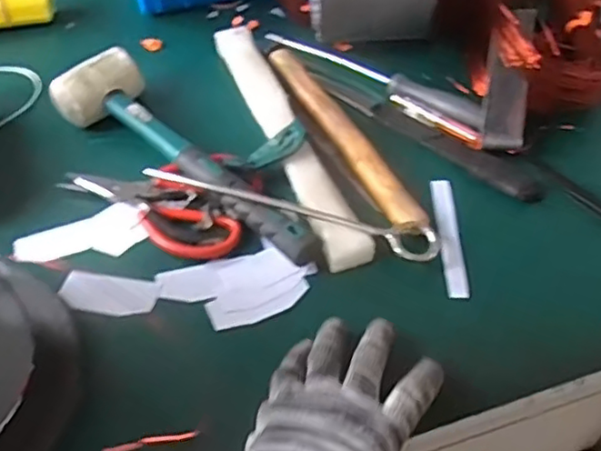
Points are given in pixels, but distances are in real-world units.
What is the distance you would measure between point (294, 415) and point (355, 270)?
13.8cm

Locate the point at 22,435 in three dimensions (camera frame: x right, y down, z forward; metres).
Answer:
(-0.166, 0.125, 0.377)

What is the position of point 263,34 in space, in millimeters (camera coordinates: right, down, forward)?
(-38, -196, 649)

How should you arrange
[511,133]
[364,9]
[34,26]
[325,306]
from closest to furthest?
1. [325,306]
2. [511,133]
3. [364,9]
4. [34,26]

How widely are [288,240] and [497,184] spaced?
0.174 metres

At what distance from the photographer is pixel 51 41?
26.32 inches

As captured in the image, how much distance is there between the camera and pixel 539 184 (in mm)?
493

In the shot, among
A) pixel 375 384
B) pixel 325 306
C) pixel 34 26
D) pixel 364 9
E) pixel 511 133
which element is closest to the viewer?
pixel 375 384

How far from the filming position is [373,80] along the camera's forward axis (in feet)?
1.960

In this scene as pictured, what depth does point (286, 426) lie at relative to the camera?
1.125 ft

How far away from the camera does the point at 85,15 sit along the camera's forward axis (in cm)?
68.7

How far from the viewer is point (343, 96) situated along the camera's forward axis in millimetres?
569

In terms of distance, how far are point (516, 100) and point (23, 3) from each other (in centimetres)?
50.2

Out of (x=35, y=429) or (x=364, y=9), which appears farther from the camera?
(x=364, y=9)

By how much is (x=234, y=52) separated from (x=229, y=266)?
0.816 feet

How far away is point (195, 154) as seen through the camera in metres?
0.501

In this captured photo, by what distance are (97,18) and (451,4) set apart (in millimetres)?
371

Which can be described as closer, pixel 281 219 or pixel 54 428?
pixel 54 428

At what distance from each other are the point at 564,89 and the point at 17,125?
480 millimetres

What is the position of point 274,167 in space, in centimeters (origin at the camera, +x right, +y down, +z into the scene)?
(-2.1, -4.6, 50.5)

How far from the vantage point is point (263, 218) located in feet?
1.504

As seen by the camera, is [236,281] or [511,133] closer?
[236,281]

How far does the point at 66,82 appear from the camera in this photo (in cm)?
53.9
